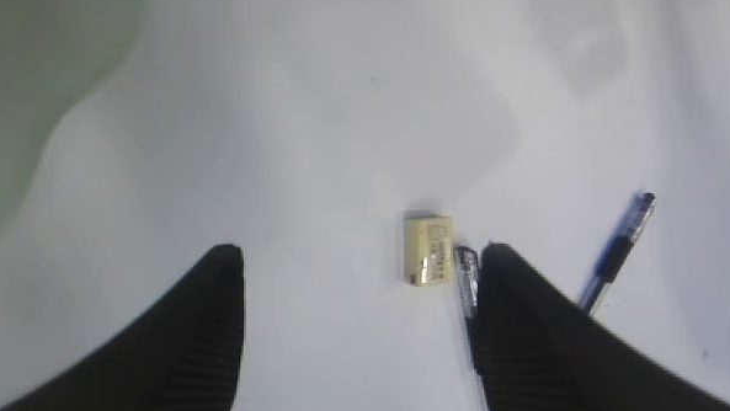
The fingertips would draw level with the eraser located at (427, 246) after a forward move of 15.5 centimetres.
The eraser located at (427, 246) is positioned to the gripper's right.
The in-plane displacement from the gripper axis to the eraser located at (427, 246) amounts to 3.4 centimetres to the right and 8.7 centimetres down.
